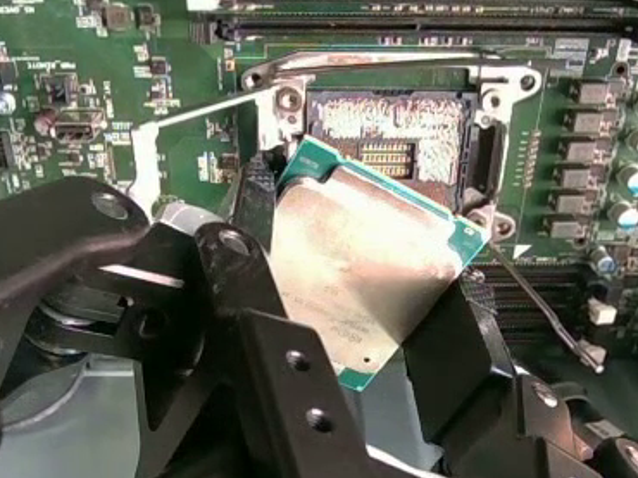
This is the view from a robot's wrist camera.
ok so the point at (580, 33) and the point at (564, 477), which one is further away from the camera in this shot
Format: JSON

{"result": "point at (580, 33)"}

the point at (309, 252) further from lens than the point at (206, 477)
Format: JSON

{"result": true}

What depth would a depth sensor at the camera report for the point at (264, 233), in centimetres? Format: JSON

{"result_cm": 13.3}

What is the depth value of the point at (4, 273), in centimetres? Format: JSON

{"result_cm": 8.4}

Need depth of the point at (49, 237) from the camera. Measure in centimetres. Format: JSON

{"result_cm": 9.4}

